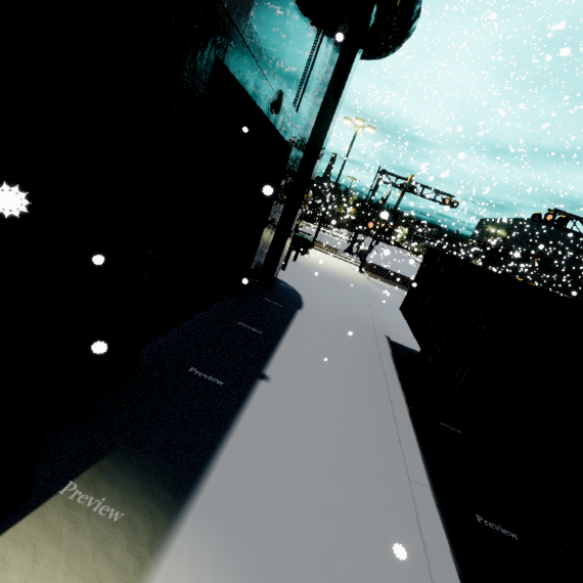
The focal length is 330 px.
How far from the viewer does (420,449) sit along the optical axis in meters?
6.28

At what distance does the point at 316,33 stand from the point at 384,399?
8.34 m

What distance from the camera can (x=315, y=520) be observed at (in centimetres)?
383

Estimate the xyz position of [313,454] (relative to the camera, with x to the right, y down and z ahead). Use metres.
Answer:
(0.32, 2.35, 4.80)

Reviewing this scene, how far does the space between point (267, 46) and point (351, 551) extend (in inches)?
278

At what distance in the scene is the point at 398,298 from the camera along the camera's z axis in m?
21.4

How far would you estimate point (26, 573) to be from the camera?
2.48 metres

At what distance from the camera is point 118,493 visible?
3267 millimetres

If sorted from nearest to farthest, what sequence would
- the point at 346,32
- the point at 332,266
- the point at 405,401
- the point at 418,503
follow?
1. the point at 418,503
2. the point at 405,401
3. the point at 346,32
4. the point at 332,266

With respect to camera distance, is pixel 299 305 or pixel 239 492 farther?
pixel 299 305

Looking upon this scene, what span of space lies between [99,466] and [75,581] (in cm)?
102

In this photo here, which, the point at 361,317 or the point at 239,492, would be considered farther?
the point at 361,317

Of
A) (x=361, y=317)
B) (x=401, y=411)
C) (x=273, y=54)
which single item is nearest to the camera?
(x=273, y=54)

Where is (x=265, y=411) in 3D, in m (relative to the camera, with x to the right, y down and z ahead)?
(-0.42, 1.92, 5.29)

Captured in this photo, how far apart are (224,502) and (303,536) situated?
918mm

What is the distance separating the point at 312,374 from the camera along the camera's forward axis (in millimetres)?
6989

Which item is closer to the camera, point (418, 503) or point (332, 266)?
point (418, 503)

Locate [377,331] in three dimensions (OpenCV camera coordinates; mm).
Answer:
(3033, 1419, 11592)

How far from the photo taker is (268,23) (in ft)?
16.2

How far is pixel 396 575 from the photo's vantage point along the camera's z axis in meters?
3.60

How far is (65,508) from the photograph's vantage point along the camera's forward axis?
2.97m

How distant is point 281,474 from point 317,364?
343cm

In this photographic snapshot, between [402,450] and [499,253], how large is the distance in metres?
73.6
